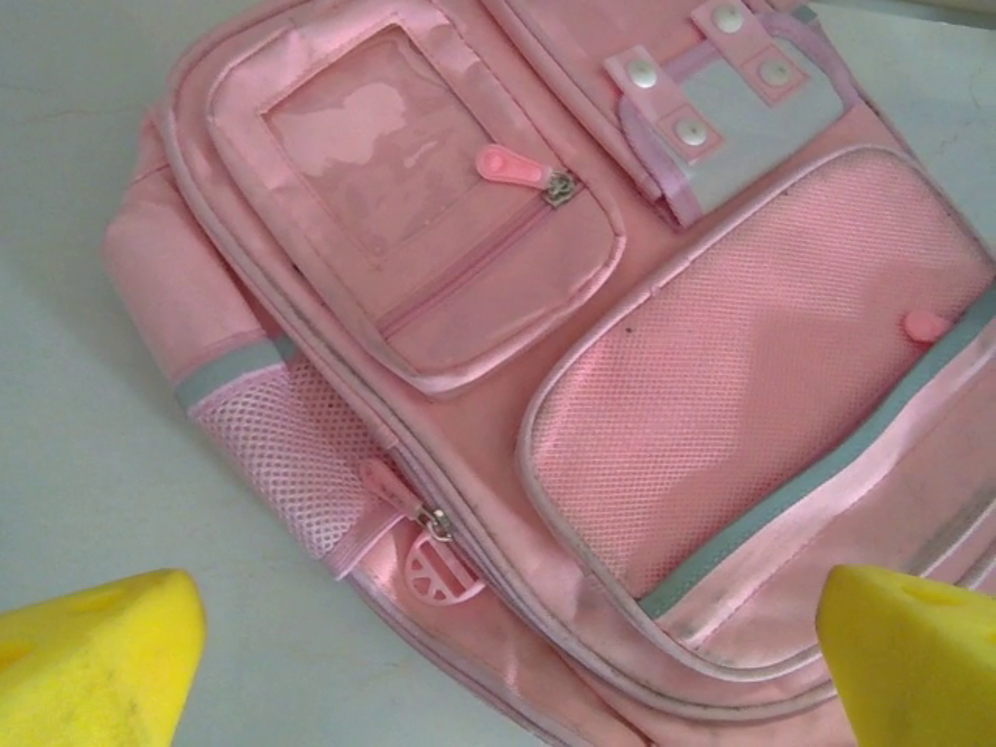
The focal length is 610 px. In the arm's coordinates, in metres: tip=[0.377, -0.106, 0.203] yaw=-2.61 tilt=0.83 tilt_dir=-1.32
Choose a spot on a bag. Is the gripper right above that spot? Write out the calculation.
Bag: pixel (623, 358)
Spot straight below the gripper: (392, 592)
Gap right in the picture ≈ 0.075 m
Gap up in the picture ≈ 0.082 m
Picture right, in the arm's axes = (cos(yaw), sin(yaw)) = (cos(-2.61), sin(-2.61)) = (-0.862, -0.507)
Picture up, in the arm's axes = (-sin(yaw), cos(yaw)) = (0.507, -0.862)
Move = gap right * picture right + gap up * picture up = 0.075 * (-0.862, -0.507) + 0.082 * (0.507, -0.862) = (-0.023, -0.109) m
Target = tip + move = (0.377, -0.106) + (-0.023, -0.109) = (0.354, -0.215) m
Length of the move = sqrt((-0.023)^2 + (-0.109)^2) = 0.111 m
Lined up (within 0.02 m)? 0.111 >= 0.02, so no
